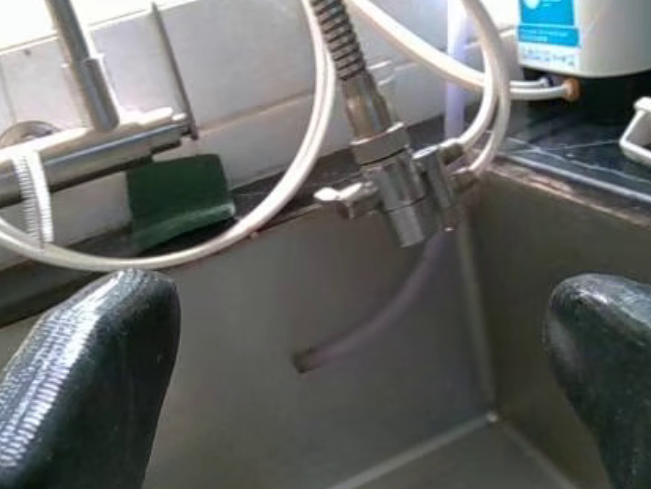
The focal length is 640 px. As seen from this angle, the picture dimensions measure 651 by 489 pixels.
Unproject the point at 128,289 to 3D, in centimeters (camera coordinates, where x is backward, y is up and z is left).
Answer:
(-8.5, -0.6, 2.7)

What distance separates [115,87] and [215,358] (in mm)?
176

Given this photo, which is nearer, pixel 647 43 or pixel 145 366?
pixel 145 366

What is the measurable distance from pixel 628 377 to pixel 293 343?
1.137 ft

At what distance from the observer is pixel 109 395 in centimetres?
7.2

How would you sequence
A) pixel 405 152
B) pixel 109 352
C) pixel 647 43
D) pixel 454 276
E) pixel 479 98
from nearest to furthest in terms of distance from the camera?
pixel 109 352 → pixel 405 152 → pixel 647 43 → pixel 479 98 → pixel 454 276

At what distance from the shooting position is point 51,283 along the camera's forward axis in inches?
13.98

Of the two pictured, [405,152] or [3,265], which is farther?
[3,265]

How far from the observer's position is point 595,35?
35.4 centimetres

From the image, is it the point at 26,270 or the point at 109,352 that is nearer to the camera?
the point at 109,352

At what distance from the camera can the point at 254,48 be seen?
1.350 feet

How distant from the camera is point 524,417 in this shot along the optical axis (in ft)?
1.45

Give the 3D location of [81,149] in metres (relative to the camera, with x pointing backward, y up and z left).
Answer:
(-0.348, 0.053, 0.136)

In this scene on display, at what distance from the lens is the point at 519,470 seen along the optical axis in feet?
1.47

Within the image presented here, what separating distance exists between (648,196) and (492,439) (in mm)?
262

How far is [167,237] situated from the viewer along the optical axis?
0.37 meters

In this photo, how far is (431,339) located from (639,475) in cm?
38.6

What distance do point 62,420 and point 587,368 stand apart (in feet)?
0.23

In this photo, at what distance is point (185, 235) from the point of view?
37.3 centimetres

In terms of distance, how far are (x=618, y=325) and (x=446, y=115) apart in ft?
1.14

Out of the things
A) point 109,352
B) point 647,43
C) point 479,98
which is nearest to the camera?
point 109,352

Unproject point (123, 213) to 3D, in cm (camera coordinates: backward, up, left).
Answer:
(-40.6, 2.0, 13.2)

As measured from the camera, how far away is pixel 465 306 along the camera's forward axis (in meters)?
0.46
